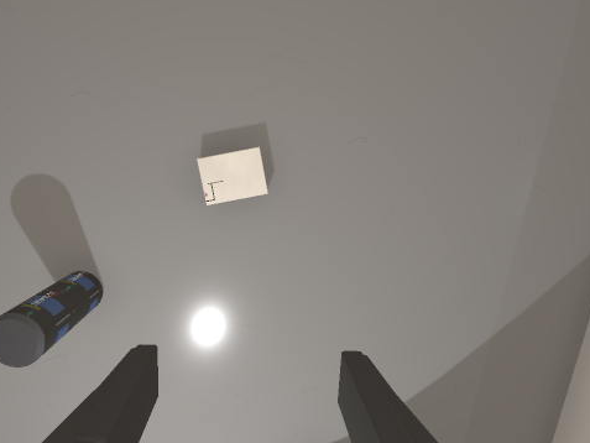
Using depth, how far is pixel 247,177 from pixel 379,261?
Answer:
8.1in
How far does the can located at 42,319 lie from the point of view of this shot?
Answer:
11.6in
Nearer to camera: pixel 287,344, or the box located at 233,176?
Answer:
the box located at 233,176
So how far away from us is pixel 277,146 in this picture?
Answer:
16.5in
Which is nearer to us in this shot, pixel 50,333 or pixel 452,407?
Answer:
pixel 50,333
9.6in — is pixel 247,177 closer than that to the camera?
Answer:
no
